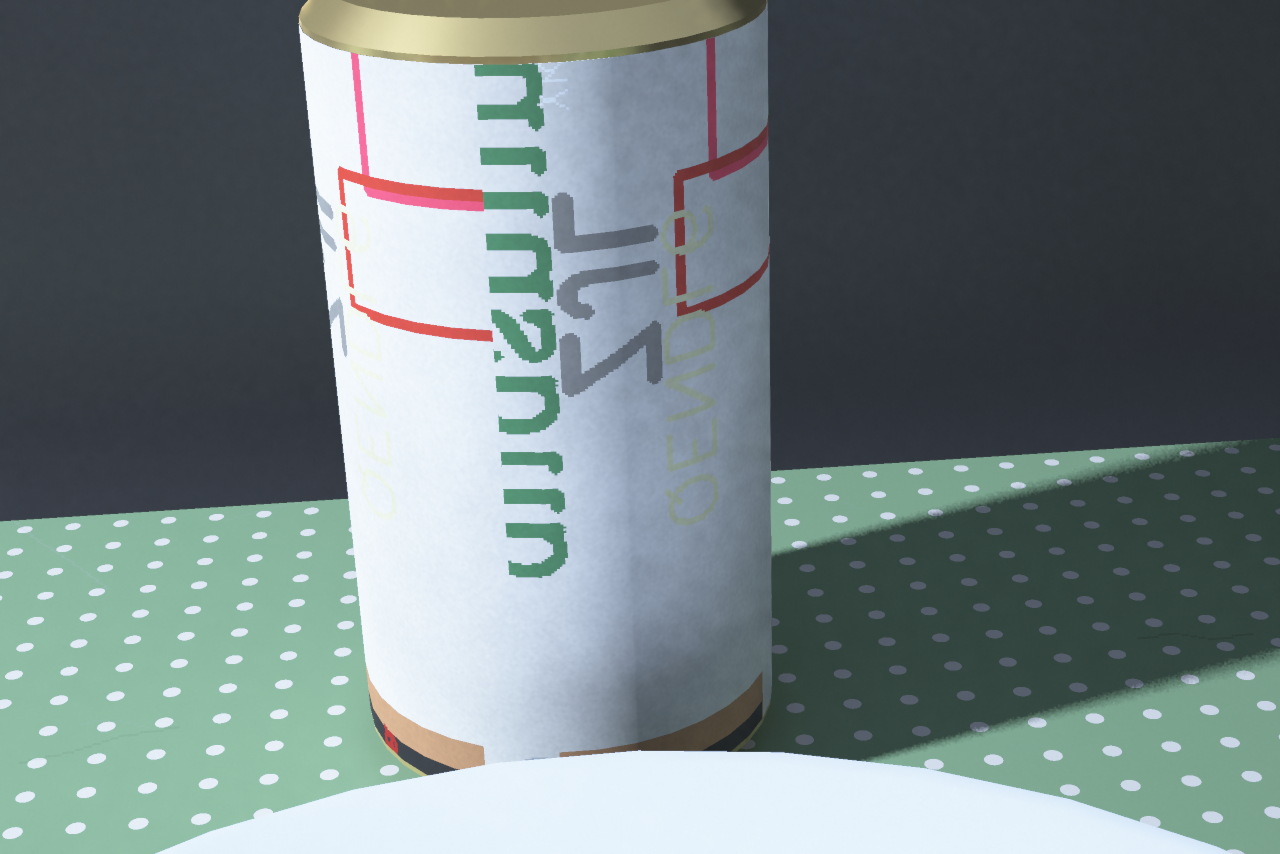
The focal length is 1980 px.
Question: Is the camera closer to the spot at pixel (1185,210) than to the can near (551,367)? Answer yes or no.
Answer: No.

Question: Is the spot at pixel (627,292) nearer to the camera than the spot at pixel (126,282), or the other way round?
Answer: Going with the spot at pixel (627,292).

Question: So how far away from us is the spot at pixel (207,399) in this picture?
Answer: 43.9 cm.

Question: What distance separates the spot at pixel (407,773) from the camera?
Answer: Approximately 31.3 cm.

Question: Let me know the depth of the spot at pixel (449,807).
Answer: About 26.8 cm.

